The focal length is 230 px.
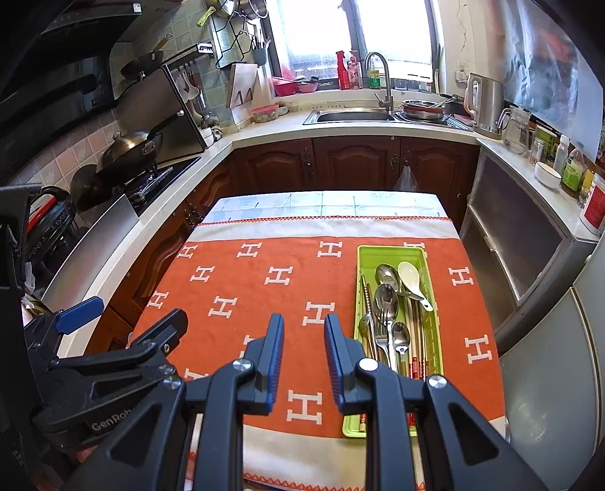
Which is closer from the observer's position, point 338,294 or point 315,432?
point 315,432

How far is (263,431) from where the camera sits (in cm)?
24.0

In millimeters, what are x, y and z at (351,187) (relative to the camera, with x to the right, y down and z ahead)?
(213, -324, 987)

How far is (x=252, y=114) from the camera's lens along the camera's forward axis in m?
1.10

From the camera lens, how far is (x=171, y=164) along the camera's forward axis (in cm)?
83.1

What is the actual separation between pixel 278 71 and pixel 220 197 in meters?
1.03

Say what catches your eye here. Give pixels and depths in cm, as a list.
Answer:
- white spoon (411, 279): 35.9 cm
- green tray (376, 257): 39.5 cm
- spoons (387, 298): 33.3 cm
- tabletop (242, 206): 64.6 cm

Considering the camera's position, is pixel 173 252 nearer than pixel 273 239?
No

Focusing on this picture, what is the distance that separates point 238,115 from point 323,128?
511 mm

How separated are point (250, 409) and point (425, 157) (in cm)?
103.7

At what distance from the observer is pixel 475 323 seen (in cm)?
29.3

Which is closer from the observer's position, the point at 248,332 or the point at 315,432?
the point at 315,432

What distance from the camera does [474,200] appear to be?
0.80m

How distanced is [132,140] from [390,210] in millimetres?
819

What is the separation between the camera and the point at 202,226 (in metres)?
0.60

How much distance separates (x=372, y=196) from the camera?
1.935 ft

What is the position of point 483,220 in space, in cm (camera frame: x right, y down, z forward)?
(74.7, -16.7, 73.5)

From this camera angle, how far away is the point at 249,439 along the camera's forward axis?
9.14 inches
